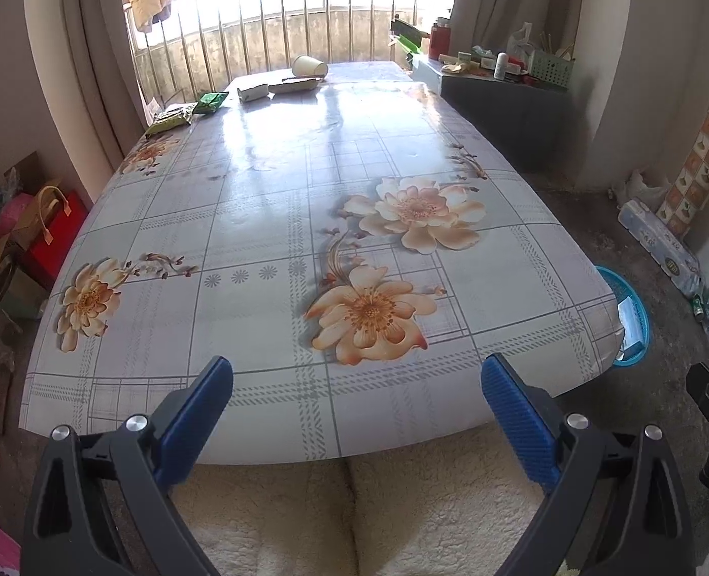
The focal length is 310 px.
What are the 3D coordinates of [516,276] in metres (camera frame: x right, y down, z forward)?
(0.134, -0.008, 0.233)

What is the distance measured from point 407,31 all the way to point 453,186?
1.604 meters

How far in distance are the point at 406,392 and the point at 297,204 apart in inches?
8.19

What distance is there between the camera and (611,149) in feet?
3.011

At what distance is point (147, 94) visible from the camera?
1.697m

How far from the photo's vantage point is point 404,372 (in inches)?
7.66

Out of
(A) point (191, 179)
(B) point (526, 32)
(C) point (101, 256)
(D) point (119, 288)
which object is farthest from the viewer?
(B) point (526, 32)

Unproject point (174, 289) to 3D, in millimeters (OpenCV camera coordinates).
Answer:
(-156, 3, 240)

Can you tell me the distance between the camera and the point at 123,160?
1.043 m

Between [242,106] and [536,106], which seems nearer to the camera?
[242,106]

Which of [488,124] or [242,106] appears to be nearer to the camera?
[242,106]

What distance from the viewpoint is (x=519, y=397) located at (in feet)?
0.262

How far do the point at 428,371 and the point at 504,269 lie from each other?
0.112 m

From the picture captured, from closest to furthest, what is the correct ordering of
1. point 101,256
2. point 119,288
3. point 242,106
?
point 119,288 < point 101,256 < point 242,106

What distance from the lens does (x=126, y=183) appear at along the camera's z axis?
356 millimetres

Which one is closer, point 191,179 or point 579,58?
point 191,179

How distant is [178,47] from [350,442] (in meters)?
2.567

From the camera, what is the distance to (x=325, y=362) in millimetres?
201

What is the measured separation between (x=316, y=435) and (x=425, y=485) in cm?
9.6

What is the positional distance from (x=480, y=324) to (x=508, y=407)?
13.3cm

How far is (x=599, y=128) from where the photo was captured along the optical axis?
33.37 inches

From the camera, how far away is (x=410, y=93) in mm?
499

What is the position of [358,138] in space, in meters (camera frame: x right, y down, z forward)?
(0.005, -0.198, 0.381)
